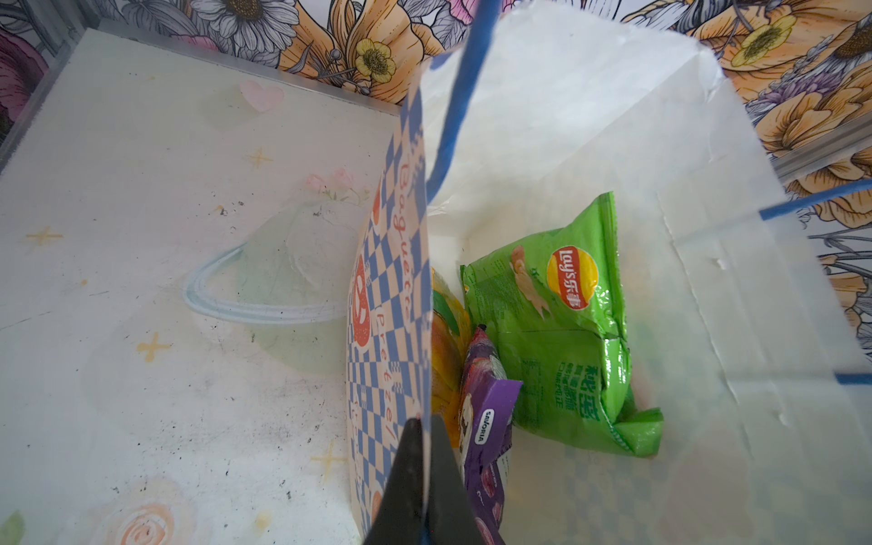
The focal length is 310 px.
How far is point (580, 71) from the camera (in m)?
0.163
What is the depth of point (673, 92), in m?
0.181
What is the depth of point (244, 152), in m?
0.370
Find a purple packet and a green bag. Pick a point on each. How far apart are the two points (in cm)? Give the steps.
Purple packet: pixel (488, 390), depth ≈ 19.3 cm
Green bag: pixel (543, 290), depth ≈ 21.4 cm
Gap in the image plane ≈ 7.1 cm
Depth gap = 21.4 - 19.3 = 2.1 cm
Straight-line distance = sqrt(gap in the image plane^2 + depth gap^2) = sqrt(7.1^2 + 2.1^2) = 7.4 cm
